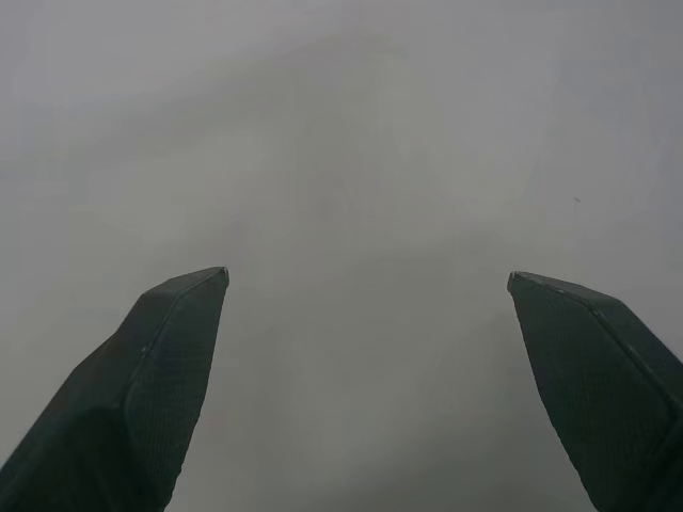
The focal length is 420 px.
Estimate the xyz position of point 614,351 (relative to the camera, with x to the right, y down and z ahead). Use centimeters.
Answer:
(4.2, 1.5, 6.5)

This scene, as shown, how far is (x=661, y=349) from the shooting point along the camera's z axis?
6.3cm

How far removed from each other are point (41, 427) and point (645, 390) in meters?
0.083

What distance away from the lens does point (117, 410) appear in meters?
0.056

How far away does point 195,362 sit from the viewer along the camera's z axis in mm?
79

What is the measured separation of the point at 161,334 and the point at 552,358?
72 millimetres

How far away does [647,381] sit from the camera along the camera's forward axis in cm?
5.9

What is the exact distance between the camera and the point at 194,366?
0.078m

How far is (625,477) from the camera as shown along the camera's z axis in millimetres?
62

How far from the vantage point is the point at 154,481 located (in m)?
0.063

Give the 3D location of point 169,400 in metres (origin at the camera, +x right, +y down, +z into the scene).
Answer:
(-0.028, 0.023, 0.067)

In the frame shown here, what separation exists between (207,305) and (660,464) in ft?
0.261

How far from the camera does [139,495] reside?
2.42 inches

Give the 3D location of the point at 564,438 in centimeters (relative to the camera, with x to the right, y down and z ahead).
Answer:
(4.1, 3.4, 7.7)

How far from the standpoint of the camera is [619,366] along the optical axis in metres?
0.064
